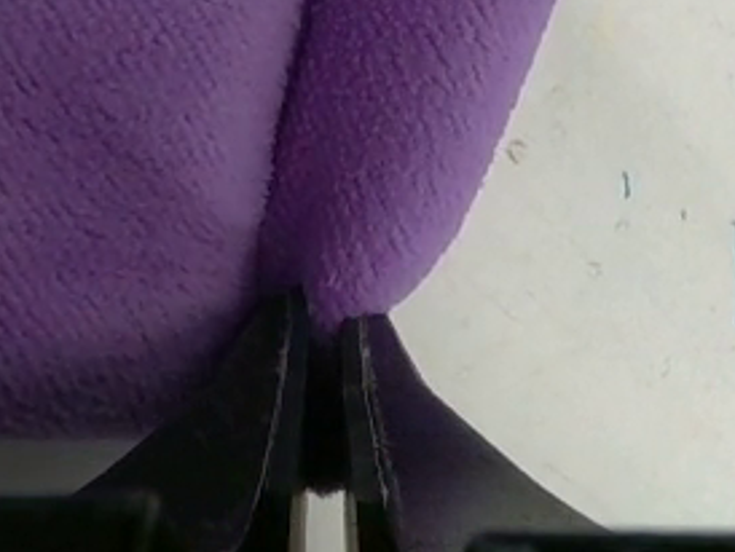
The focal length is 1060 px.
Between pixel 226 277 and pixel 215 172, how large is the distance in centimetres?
1.4

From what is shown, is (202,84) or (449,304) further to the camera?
(449,304)

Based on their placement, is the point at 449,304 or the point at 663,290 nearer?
the point at 449,304

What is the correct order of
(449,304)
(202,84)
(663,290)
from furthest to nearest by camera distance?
(663,290) > (449,304) > (202,84)

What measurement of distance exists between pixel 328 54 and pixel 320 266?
0.029 meters

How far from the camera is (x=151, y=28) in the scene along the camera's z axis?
0.441ft

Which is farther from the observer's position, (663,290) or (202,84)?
(663,290)

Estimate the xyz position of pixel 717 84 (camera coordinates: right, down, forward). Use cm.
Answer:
(7.4, -4.1, 22.2)

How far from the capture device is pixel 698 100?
219mm

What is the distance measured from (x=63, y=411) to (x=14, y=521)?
10.2cm

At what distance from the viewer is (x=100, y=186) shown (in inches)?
5.23

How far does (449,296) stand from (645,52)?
66 millimetres

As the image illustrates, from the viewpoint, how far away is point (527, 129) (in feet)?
0.630

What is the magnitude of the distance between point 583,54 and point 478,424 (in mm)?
72

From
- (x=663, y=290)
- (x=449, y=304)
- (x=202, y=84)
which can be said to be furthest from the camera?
(x=663, y=290)

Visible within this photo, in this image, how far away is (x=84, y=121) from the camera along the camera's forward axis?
131mm

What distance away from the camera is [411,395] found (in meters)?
0.107

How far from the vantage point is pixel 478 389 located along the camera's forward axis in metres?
0.195

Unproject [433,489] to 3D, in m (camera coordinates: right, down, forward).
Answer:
(0.005, 0.016, 0.083)

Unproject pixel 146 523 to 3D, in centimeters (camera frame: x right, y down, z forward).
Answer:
(-0.8, 0.9, 4.0)

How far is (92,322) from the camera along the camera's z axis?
5.24 inches

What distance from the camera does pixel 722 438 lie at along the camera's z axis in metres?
0.244
